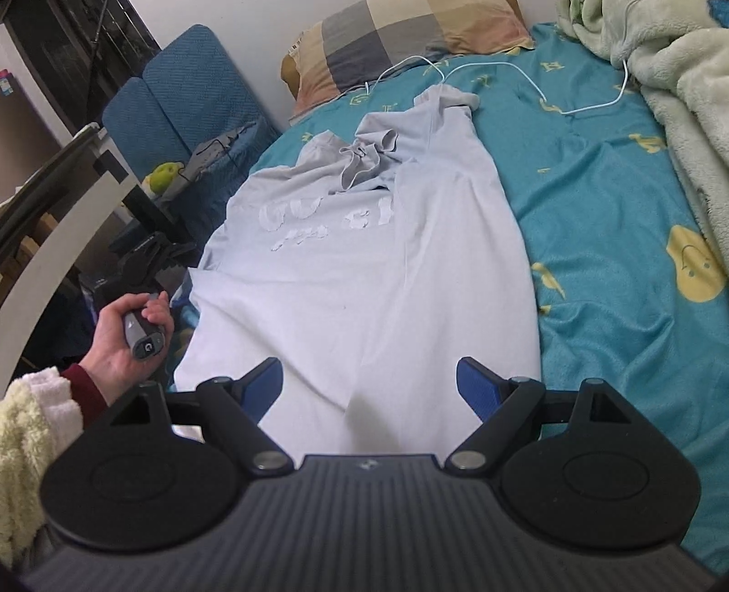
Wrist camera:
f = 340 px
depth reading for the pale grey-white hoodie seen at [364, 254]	12.7 in
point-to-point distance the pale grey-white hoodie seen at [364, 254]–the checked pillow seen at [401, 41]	30.5 in
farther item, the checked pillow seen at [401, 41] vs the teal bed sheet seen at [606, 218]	The checked pillow
